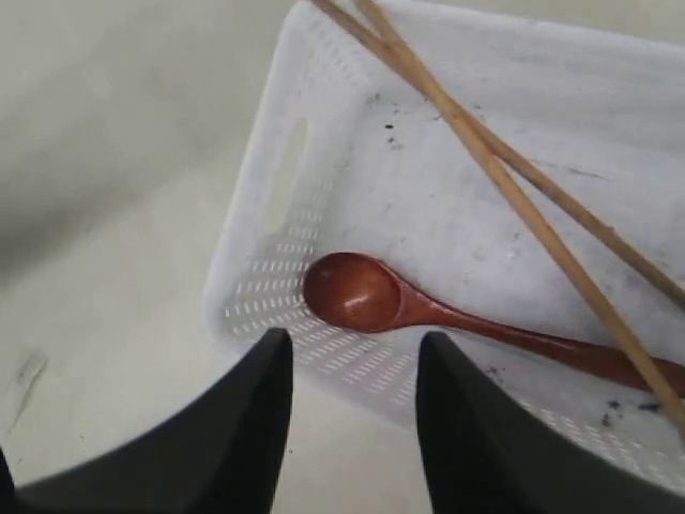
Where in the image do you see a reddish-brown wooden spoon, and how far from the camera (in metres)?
(364, 290), 0.266 metres

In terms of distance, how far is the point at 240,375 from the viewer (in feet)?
0.304

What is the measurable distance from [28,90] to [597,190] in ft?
1.158

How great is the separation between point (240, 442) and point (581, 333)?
0.219 metres

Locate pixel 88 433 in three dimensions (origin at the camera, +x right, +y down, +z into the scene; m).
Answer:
(-0.150, 0.117, 0.317)

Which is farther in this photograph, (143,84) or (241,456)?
(143,84)

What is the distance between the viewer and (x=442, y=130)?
27.7 cm

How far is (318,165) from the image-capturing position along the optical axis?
0.280 metres

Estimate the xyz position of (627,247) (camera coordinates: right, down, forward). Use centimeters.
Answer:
(13.3, 0.5, 24.8)

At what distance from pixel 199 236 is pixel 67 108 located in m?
0.129

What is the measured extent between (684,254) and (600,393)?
74mm

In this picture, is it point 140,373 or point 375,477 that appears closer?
point 375,477

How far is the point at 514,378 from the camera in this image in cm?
25.6

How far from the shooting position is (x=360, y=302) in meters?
0.266

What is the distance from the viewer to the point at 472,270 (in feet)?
0.873

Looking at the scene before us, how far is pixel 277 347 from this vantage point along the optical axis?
0.104m

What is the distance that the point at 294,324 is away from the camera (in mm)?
260

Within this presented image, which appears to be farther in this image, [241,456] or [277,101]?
[277,101]
